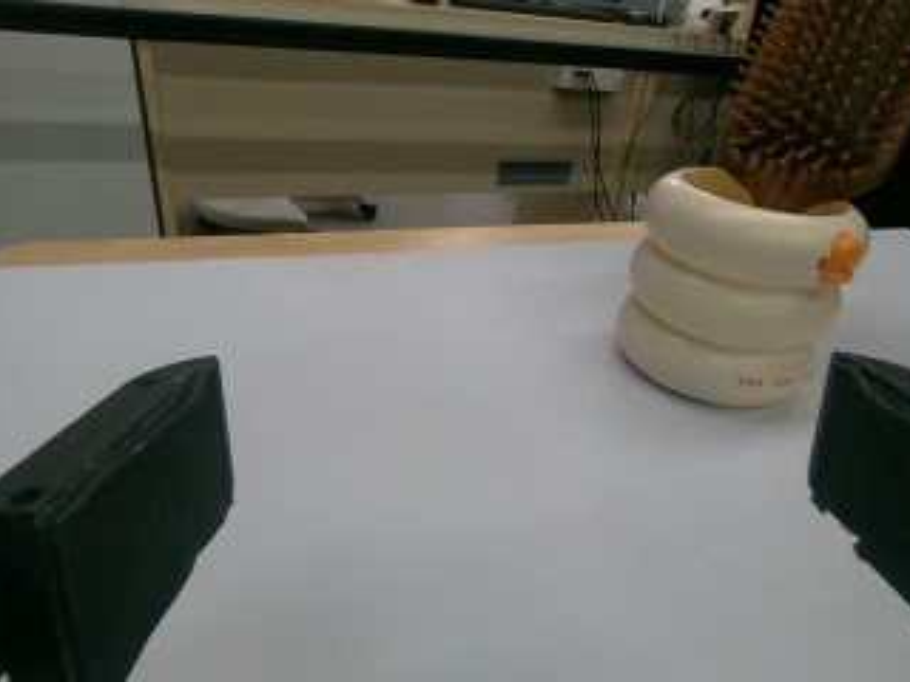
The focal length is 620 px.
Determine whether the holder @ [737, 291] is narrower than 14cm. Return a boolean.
True
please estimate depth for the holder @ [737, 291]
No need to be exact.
From the lens, the holder @ [737, 291] is about 28cm away.
